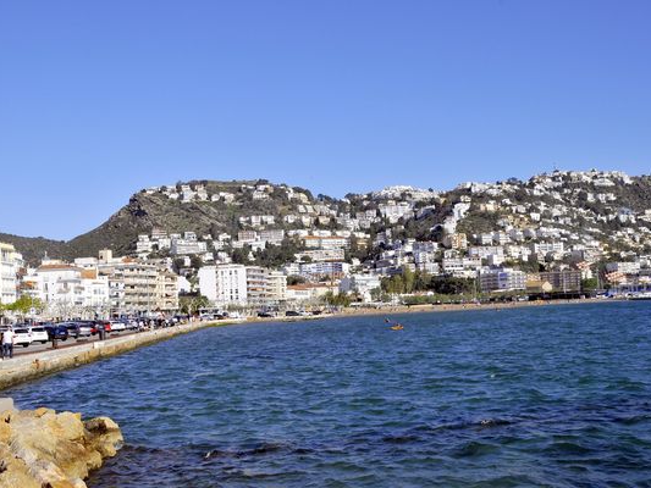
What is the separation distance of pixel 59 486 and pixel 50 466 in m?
0.89

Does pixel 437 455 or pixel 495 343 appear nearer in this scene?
pixel 437 455

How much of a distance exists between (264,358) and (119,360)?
8.42m

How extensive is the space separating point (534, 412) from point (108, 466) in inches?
419

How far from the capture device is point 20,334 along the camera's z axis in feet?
171

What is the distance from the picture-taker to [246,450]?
709 inches

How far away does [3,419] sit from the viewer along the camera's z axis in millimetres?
17207

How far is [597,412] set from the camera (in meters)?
21.1

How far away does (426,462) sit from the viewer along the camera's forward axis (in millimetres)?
16012

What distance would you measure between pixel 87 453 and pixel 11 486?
498 cm

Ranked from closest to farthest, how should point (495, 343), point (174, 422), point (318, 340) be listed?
point (174, 422) < point (495, 343) < point (318, 340)

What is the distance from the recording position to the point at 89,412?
25.0 metres

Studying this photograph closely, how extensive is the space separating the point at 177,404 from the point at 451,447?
11740 millimetres

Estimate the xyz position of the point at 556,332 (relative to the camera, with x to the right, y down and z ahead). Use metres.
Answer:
(17.62, 6.76, 64.74)

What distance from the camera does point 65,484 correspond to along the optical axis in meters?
12.5

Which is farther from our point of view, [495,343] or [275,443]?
[495,343]

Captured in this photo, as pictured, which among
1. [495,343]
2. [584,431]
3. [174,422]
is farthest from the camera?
[495,343]

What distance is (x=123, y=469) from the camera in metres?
16.6

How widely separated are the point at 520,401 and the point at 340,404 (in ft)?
17.0

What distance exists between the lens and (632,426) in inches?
747

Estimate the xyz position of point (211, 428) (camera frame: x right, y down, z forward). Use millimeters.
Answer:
(-2844, 4635, 21185)

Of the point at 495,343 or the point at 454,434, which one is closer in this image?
the point at 454,434

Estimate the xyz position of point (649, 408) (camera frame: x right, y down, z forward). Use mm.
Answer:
(8248, 4188, 21632)
